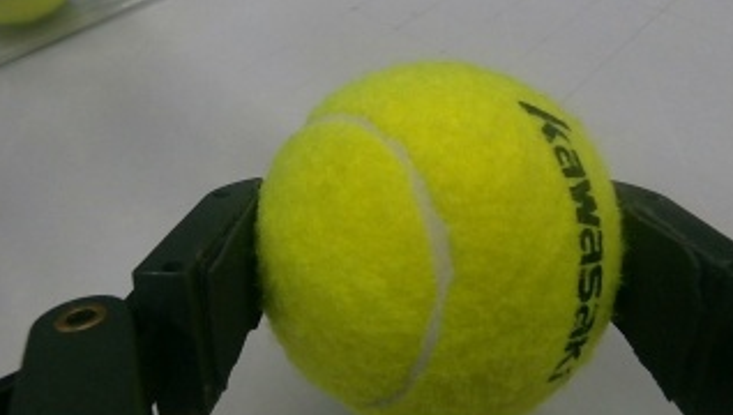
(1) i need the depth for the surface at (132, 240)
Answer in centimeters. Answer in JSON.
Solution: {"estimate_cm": 17.1}
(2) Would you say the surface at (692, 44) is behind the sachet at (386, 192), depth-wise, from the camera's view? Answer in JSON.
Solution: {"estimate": null}
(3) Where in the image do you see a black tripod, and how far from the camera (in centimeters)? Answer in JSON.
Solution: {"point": null, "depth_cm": null}
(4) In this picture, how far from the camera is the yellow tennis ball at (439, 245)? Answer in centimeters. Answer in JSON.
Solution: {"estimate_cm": 5.5}
